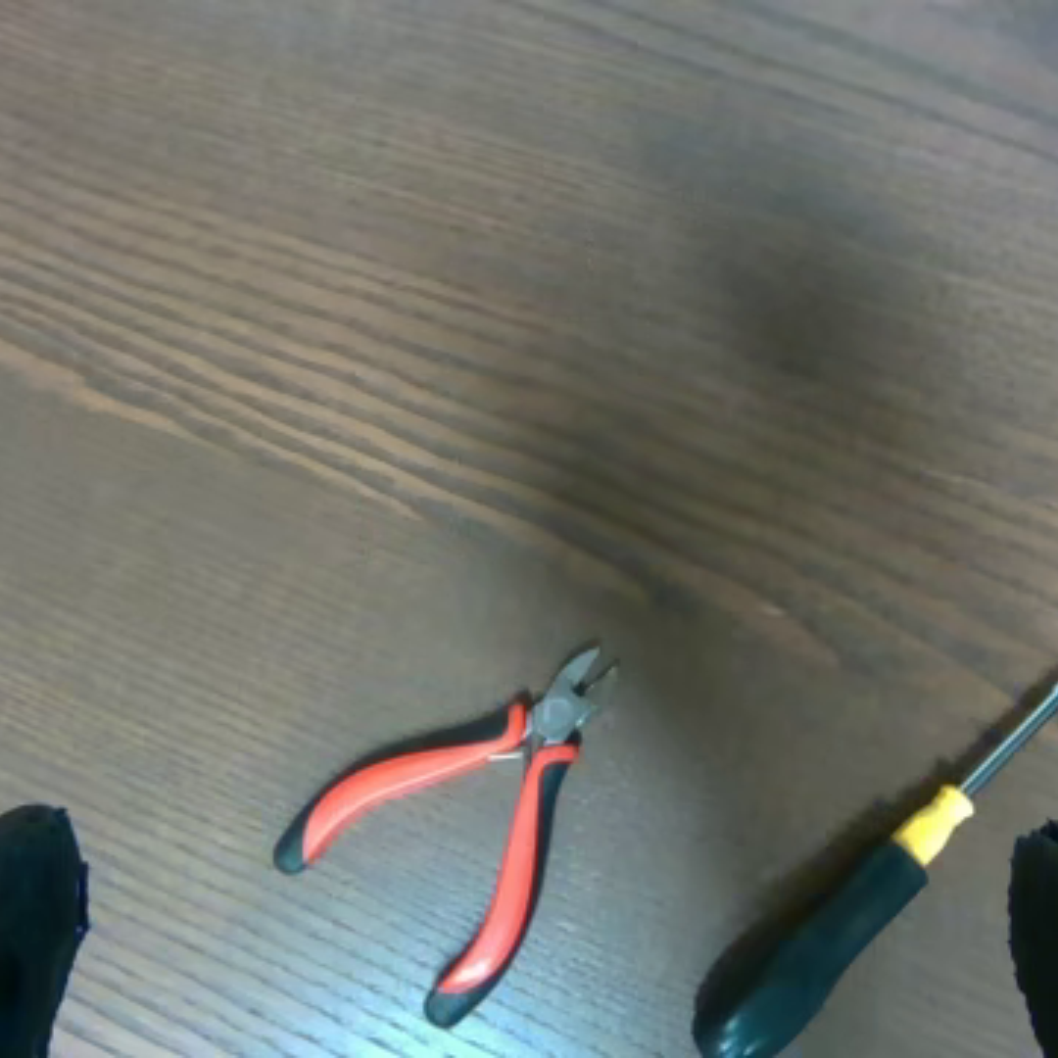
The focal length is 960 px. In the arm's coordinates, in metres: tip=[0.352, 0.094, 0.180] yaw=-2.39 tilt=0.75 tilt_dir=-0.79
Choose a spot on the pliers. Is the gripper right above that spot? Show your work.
Pliers: at (527, 733)
Where the gripper would land: (563, 835)
Error right in the picture ≈ -0.011 m
Error up in the picture ≈ 0.028 m
Picture right, in the arm's axes = (cos(yaw), sin(yaw)) = (cos(-2.39), sin(-2.39)) = (-0.731, -0.683)
Picture up, in the arm's axes = (-sin(yaw), cos(yaw)) = (0.683, -0.731)
Move = error right · picture right + error up · picture up = -0.011 · (-0.731, -0.683) + 0.028 · (0.683, -0.731) = (0.027, -0.013) m
New position = tip + move = (0.352, 0.094) + (0.027, -0.013) = (0.379, 0.081) m
Length of the move = √(0.027² + (-0.013)²) = 0.030 m
Lined up (within 0.02 m)? 0.030 ≥ 0.02, so no
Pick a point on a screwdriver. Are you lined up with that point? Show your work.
Screwdriver: at (756, 1009)
Where the gripper would land: (563, 835)
Error right in the picture ≈ 0.051 m
Error up in the picture ≈ -0.044 m
Picture right, in the arm's axes = (cos(yaw), sin(yaw)) = (cos(-2.39), sin(-2.39)) = (-0.731, -0.683)
Picture up, in the arm's axes = (-sin(yaw), cos(yaw)) = (0.683, -0.731)
Move = error right · picture right + error up · picture up = 0.051 · (-0.731, -0.683) + (-0.044) · (0.683, -0.731) = (-0.067, -0.003) m
New position = tip + move = (0.352, 0.094) + (-0.067, -0.003) = (0.285, 0.091) m
Length of the move = √((-0.067)² + (-0.003)²) = 0.067 m
Lined up (within 0.02 m)? 0.067 ≥ 0.02, so no
